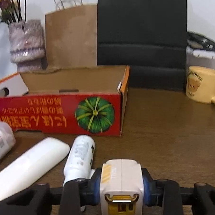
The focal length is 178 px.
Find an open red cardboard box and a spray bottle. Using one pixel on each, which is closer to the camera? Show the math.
Open red cardboard box: at (44, 113), depth ≈ 26.0 cm
Spray bottle: at (80, 157), depth ≈ 19.0 cm
Compare the depths: 19.0 < 26.0
Closer: spray bottle
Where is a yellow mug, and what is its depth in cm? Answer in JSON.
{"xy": [206, 88], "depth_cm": 39.6}
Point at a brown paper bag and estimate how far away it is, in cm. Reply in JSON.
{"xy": [71, 37], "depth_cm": 50.5}
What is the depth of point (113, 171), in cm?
11.4
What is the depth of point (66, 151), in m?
0.23
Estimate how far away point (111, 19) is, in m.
0.43
